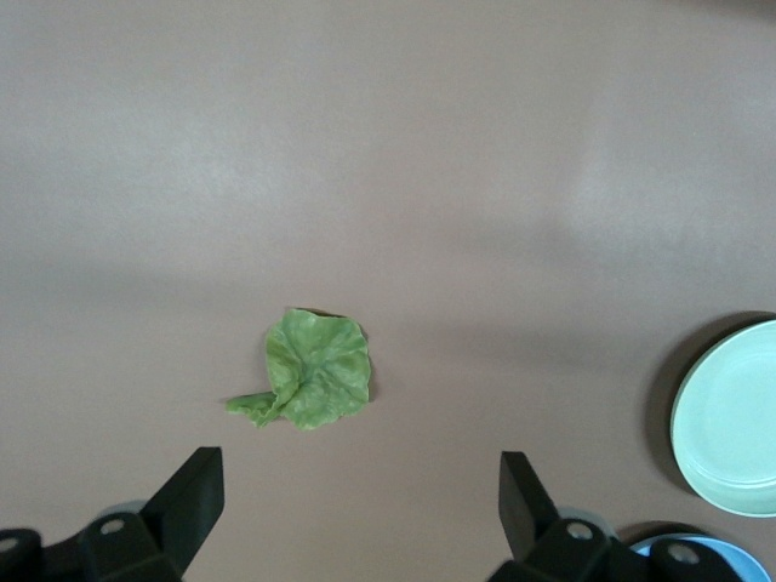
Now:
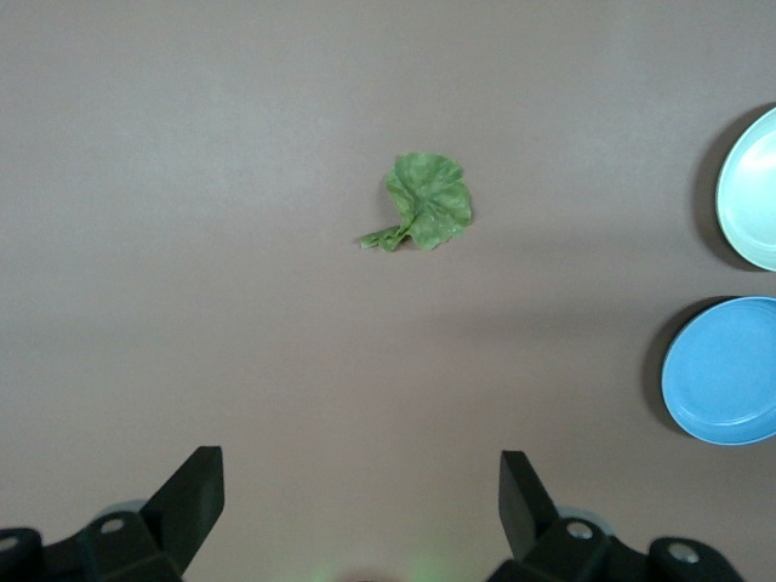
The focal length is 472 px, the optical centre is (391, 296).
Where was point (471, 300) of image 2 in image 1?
[359, 491]
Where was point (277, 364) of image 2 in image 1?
hidden
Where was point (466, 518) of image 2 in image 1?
out of view
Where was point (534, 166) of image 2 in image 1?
[458, 345]
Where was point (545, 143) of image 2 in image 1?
[475, 320]
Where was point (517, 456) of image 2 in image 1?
on the gripper
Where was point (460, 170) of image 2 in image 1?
[363, 337]
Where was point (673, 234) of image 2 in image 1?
[617, 448]
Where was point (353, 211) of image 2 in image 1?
[222, 365]
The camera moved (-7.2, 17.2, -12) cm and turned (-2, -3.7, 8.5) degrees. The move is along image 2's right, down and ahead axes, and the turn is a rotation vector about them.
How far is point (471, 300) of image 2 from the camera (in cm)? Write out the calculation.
In image 1: (359, 491)
Lens distortion: small
Corrected for the turn = (359, 491) rotated by (2, 3.7, -8.5) degrees = (417, 472)
Shift in y = 472 − 300 = 172 px
Pixels from centre = 472 − 296 = 176 px
Depth = (focal length × move down − pixels from centre × move ahead) ÷ shift = (472 × 17.2 − 176 × (-12)) ÷ 172 = (8118.4 − (-2112)) ÷ 172 = 10230.4 ÷ 172 = 59.5 cm
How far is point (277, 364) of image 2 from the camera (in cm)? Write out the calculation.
In image 1: hidden, so can't triangulate
Depth by eye ≈ 61.0 cm
